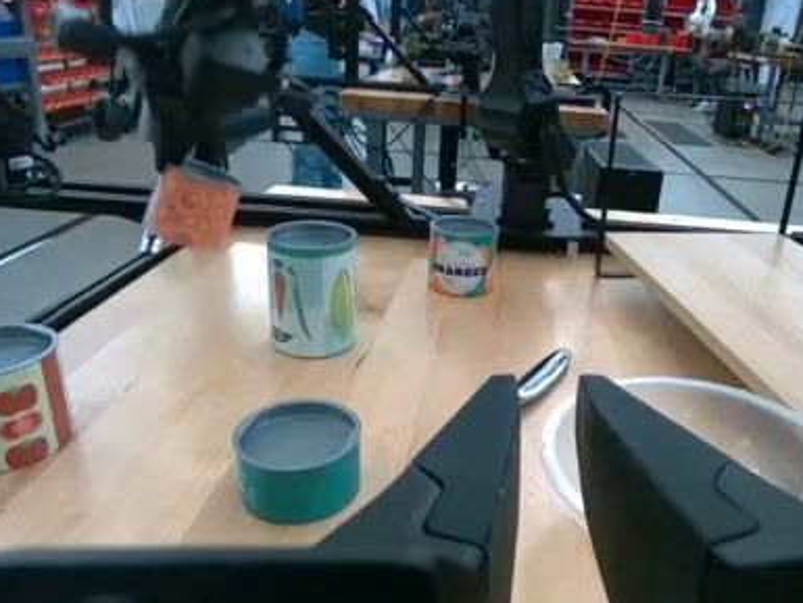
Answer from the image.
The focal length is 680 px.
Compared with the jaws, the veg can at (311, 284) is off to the left.
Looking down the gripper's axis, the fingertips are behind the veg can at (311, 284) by 348 mm.
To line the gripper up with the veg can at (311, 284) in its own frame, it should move 135 mm left and 100 mm down.
